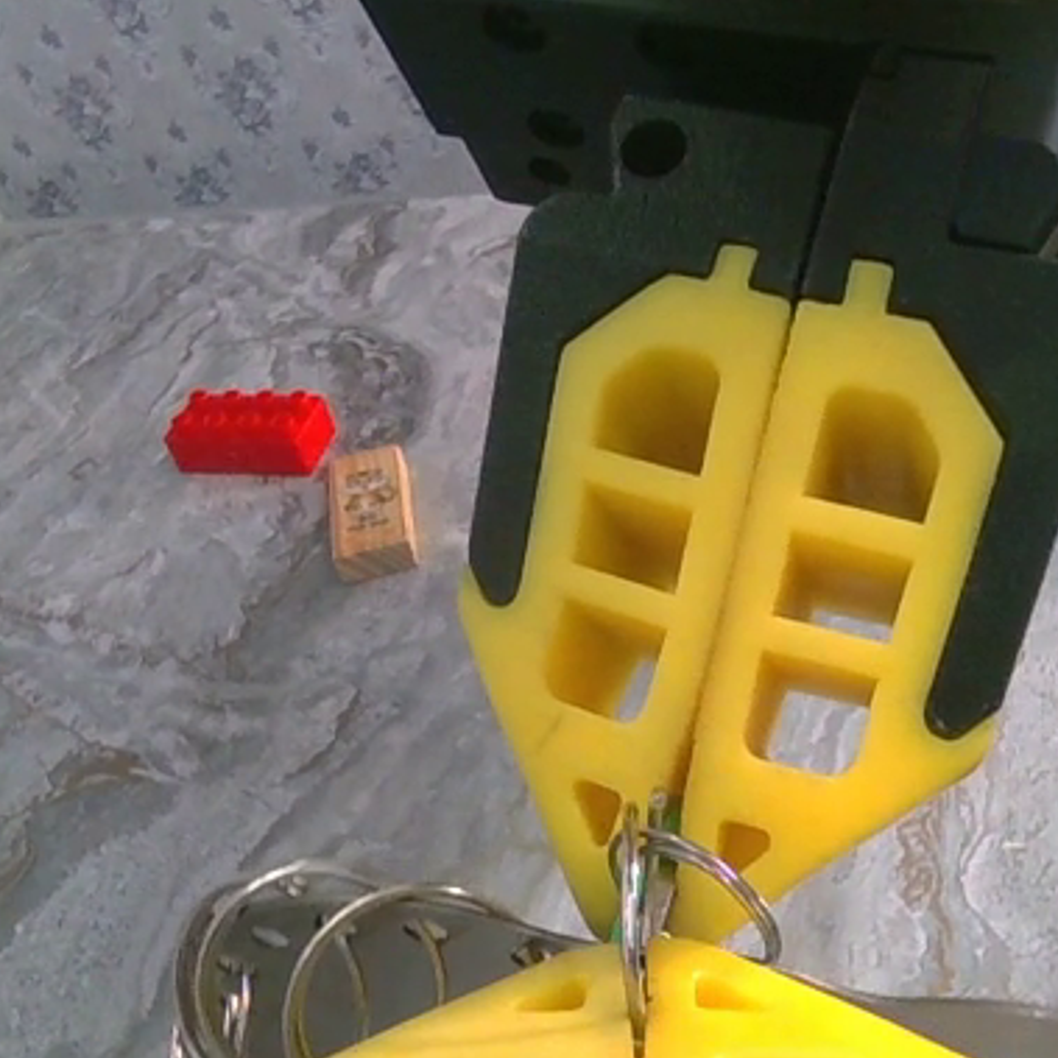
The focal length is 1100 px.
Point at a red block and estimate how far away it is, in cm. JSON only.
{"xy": [227, 428], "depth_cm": 45.9}
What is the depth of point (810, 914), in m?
0.300
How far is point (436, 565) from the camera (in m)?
0.415
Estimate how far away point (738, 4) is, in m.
0.096
